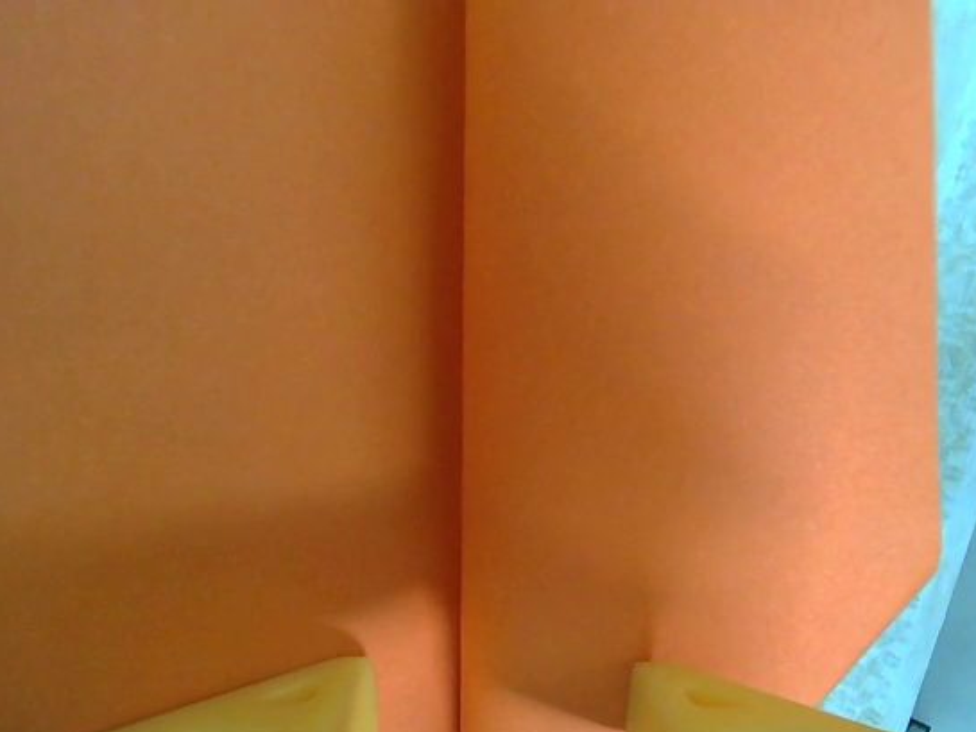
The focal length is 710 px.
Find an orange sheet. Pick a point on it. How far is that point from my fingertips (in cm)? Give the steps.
Where the fingertips would meet: at (503, 692), depth ≈ 9.4 cm
Orange sheet: at (701, 475), depth ≈ 9.2 cm
Forward = object depth - fingertip depth = 9.2 - 9.4 = -0.2 cm
Right of the fingertips ≈ 2.6 cm
Down from the fingertips ≈ -2.9 cm
Straight-line distance = √(forward² + right² + down²) = √((-0.2)² + 2.6² + (-2.9)²) = 3.9 cm
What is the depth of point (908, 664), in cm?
43.9
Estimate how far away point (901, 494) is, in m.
0.099
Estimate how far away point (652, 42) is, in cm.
7.9
